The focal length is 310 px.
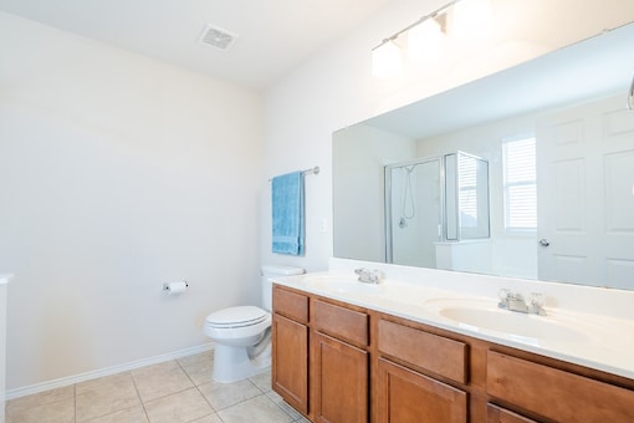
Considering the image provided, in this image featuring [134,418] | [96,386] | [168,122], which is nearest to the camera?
[134,418]

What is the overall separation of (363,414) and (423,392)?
1.14 feet

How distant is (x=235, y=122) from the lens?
2876 mm

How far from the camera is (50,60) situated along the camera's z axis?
197 cm

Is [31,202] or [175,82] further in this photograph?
[175,82]

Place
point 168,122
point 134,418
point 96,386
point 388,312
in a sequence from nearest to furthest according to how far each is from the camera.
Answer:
1. point 388,312
2. point 134,418
3. point 96,386
4. point 168,122

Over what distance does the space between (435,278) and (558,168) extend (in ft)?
2.29

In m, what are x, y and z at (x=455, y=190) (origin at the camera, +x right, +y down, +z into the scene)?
(0.70, -0.10, 1.66)

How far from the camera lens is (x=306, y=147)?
8.19 feet

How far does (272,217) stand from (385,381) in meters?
1.76

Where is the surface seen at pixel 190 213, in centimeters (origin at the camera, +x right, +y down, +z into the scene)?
(-110, 2, 255)

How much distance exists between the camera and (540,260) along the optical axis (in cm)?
135

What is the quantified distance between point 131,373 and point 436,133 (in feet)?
8.62

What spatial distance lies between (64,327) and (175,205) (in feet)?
3.78

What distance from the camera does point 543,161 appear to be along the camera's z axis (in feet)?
4.47

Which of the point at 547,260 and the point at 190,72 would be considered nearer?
the point at 547,260

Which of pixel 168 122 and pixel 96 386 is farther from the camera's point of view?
pixel 168 122

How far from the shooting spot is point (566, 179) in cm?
132

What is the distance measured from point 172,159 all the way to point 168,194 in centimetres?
29

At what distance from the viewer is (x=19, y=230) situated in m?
1.80

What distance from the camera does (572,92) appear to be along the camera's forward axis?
4.33ft

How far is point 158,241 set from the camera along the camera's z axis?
7.75ft

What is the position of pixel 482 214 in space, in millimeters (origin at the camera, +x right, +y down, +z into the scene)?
(775, 20, 1546)
